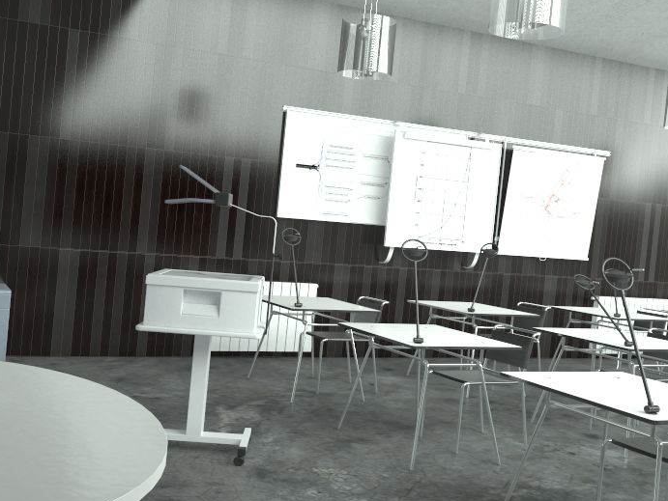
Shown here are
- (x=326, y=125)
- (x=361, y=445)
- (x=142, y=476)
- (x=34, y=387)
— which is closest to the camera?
(x=142, y=476)

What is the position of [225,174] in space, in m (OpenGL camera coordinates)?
(-0.94, 0.66, -7.43)

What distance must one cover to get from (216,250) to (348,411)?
2.30m

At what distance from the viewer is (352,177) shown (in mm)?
7914

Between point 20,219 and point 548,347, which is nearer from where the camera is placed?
point 20,219

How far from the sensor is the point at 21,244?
6747 millimetres

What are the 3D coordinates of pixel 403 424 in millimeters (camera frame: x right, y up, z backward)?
(446, -1115, -5504)

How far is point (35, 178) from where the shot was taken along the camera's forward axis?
6758mm

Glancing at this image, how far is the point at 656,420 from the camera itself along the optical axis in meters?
2.95

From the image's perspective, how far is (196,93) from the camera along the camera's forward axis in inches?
287

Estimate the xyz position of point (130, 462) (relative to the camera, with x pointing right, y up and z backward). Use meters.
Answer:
(-0.40, -0.42, -1.68)

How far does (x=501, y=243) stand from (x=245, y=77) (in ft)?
10.1

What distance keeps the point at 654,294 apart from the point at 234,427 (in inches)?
247

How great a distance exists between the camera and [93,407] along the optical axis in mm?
2115

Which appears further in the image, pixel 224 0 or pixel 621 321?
pixel 621 321

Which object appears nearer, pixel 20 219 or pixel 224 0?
pixel 20 219

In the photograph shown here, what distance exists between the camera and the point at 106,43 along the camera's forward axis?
22.8 ft

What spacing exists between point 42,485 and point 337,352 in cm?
656

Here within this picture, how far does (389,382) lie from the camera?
273 inches

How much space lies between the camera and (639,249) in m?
9.54

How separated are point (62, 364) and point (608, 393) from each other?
4.54 metres

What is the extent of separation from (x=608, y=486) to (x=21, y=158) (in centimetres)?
488

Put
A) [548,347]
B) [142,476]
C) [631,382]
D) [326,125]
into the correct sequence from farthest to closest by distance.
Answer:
[548,347] → [326,125] → [631,382] → [142,476]
